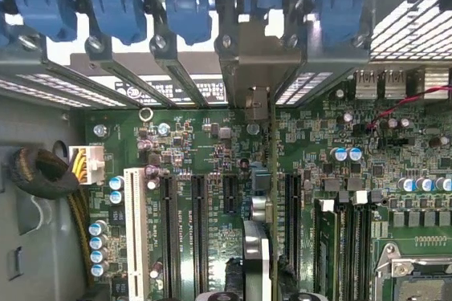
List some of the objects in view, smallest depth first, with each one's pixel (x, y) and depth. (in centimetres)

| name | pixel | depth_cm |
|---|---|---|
| silver cylindrical capacitor | [405, 184] | 20.3 |
| silver cylindrical capacitor | [338, 154] | 20.4 |
| silver cylindrical capacitor | [422, 184] | 20.4 |
| silver cylindrical capacitor | [97, 228] | 20.5 |
| silver cylindrical capacitor | [96, 242] | 20.5 |
| silver cylindrical capacitor | [98, 256] | 20.5 |
| silver cylindrical capacitor | [99, 269] | 20.6 |
| black RAM slot | [230, 183] | 20.8 |
| black RAM slot | [293, 193] | 20.9 |
| black RAM slot | [198, 183] | 20.9 |
| black RAM slot | [169, 219] | 21.0 |

